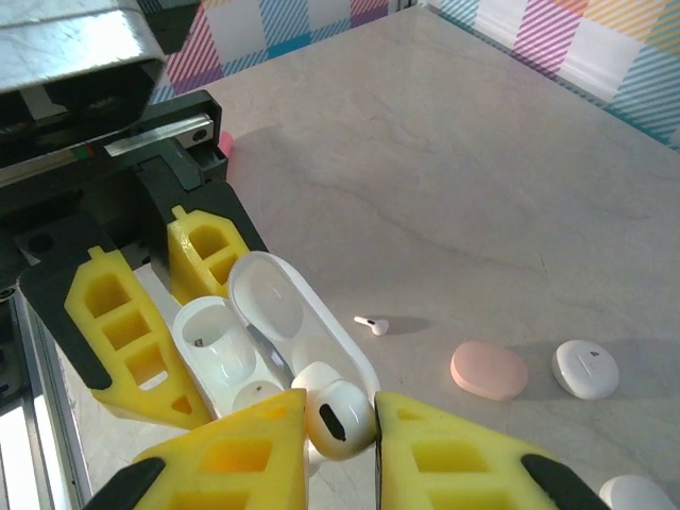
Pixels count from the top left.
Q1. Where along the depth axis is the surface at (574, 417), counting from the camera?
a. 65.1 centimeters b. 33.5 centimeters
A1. b.

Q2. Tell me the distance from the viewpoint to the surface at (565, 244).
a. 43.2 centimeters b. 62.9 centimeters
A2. a.

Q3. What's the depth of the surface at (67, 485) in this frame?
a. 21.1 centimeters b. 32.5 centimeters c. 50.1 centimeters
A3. b.

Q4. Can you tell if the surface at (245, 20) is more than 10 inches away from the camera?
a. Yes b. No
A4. a.

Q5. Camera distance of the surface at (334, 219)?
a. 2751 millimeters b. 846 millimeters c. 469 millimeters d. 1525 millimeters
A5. c.

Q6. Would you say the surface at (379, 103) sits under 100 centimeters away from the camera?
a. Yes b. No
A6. a.

